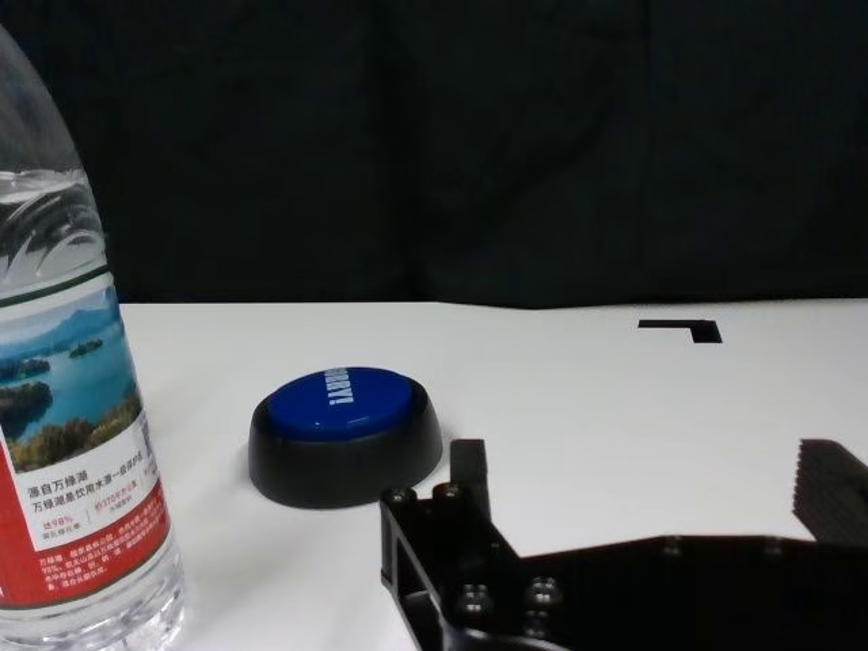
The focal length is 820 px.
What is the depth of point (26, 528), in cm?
22.8
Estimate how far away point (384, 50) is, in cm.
54.8
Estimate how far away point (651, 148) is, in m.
0.514
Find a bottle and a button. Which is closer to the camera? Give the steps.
Bottle: at (68, 406), depth ~ 22.4 cm
Button: at (342, 426), depth ~ 33.7 cm
Compare the depths: 22.4 < 33.7
Closer to the camera: bottle
